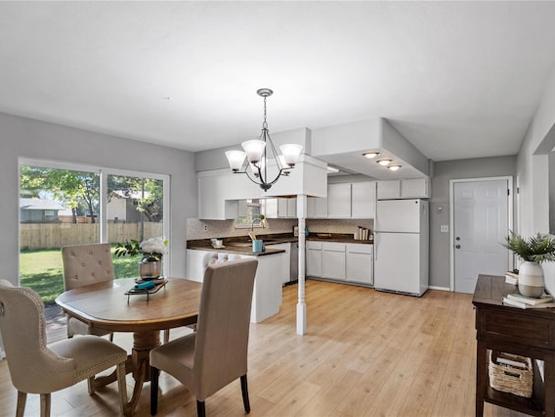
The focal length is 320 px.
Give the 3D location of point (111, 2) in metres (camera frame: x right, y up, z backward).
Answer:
(-0.78, 0.98, -1.54)

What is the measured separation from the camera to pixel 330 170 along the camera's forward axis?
5.06m

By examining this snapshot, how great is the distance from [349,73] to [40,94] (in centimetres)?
253

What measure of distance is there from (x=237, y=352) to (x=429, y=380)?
5.41 ft

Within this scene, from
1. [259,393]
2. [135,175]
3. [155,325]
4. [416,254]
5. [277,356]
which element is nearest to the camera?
[155,325]

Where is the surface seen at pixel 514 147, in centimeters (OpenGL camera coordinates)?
(340, 87, -438)

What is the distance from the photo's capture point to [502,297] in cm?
210

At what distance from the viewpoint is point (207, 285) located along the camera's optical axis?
184 cm

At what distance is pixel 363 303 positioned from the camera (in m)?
4.78

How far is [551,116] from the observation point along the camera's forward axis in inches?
81.9

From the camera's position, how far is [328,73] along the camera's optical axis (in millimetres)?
2224

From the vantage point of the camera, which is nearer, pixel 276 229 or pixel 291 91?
pixel 291 91

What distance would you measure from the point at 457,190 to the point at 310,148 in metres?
3.29

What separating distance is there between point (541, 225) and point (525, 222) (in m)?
0.78

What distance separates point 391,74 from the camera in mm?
2214

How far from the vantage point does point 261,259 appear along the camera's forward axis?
4126mm

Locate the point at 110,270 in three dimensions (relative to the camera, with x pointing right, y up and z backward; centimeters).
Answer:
(-170, -64, -332)

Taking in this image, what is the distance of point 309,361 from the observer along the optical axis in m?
2.94

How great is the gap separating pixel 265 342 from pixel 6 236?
2778mm

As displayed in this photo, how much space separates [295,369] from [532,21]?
2924 mm

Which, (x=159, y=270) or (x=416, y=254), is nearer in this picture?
(x=159, y=270)

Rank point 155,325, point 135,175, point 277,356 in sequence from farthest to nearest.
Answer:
1. point 135,175
2. point 277,356
3. point 155,325

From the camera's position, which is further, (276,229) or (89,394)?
(276,229)
